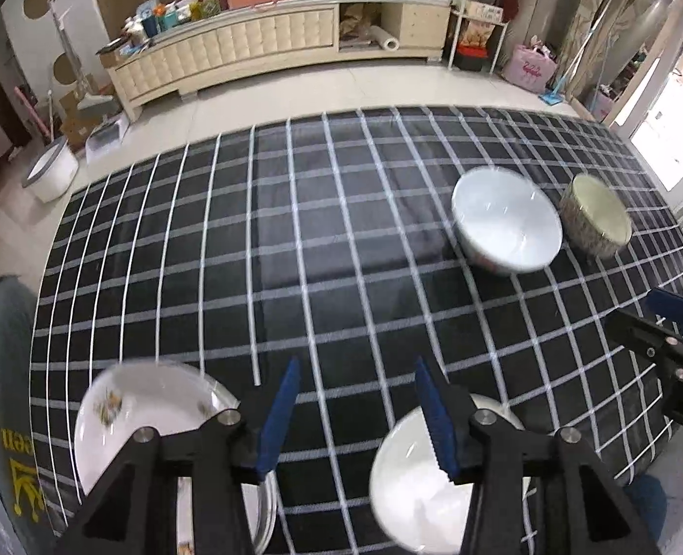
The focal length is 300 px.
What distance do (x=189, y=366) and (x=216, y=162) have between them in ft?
0.84

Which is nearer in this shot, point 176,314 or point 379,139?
point 176,314

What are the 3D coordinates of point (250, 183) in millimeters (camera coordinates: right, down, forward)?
(-107, -109, 328)

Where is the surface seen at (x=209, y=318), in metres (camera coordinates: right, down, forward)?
(-0.123, 0.038, 0.258)

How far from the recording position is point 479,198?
10.57 inches

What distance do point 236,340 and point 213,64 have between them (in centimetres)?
145.3

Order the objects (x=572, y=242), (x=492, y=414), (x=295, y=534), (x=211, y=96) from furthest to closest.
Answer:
(x=211, y=96) → (x=572, y=242) → (x=295, y=534) → (x=492, y=414)

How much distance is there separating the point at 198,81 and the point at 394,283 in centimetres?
150.0

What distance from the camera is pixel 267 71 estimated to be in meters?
1.21

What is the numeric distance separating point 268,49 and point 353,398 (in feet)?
4.94

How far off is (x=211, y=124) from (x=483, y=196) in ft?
3.95

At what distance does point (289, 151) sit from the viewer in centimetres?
35.1

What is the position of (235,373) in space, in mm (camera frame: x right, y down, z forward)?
(-91, 81, 236)

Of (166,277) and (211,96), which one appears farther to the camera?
(211,96)

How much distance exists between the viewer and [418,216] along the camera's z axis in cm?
30.3

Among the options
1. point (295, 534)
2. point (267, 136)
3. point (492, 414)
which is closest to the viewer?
point (492, 414)

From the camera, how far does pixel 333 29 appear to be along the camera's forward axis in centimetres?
106.6

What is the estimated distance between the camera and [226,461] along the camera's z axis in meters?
0.06

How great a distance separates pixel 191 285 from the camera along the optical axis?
0.27 metres

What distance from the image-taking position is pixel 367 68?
125.1 centimetres

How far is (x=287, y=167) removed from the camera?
0.34 metres

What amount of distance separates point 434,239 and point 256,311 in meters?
0.19

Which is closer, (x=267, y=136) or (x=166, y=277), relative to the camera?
(x=166, y=277)
